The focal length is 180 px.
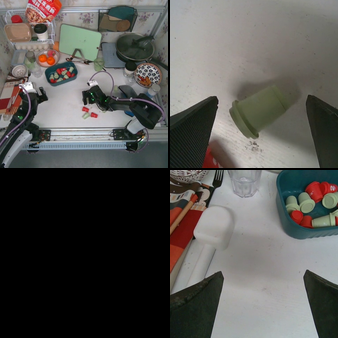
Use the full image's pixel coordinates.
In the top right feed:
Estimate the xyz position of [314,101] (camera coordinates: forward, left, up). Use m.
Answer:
(0.129, -0.045, -0.013)

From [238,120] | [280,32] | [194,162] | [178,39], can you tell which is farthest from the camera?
[178,39]

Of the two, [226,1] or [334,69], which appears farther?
[226,1]

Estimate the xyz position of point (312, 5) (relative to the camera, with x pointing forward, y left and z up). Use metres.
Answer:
(0.148, -0.051, 0.068)

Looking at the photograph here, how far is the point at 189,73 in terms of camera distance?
7.15 inches

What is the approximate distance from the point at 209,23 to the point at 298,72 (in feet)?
0.327

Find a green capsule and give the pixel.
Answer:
[258,111]

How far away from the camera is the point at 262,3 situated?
160 mm

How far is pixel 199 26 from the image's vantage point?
0.583 feet

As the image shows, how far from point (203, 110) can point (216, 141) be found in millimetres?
64

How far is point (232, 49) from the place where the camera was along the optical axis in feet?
0.553

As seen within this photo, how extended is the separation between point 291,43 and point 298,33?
10mm

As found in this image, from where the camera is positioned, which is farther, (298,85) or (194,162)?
(298,85)

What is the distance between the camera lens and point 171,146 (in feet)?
0.271

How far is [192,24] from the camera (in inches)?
7.07

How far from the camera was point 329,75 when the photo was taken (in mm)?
146

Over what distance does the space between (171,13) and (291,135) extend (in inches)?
6.89

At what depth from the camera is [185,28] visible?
18.2 cm
